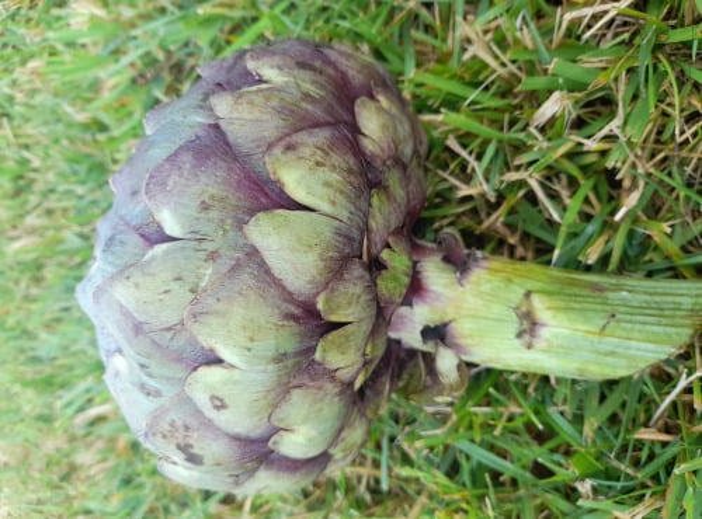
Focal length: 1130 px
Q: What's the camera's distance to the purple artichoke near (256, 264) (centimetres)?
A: That's 23.9 cm.
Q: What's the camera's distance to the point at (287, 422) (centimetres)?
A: That's 25.1 cm.
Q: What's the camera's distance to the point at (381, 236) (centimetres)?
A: That's 25.7 cm.
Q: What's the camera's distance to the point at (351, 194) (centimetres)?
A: That's 24.8 cm.
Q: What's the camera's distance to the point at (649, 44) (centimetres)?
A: That's 27.4 cm.
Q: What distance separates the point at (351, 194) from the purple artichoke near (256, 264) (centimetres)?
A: About 2.7 cm apart.
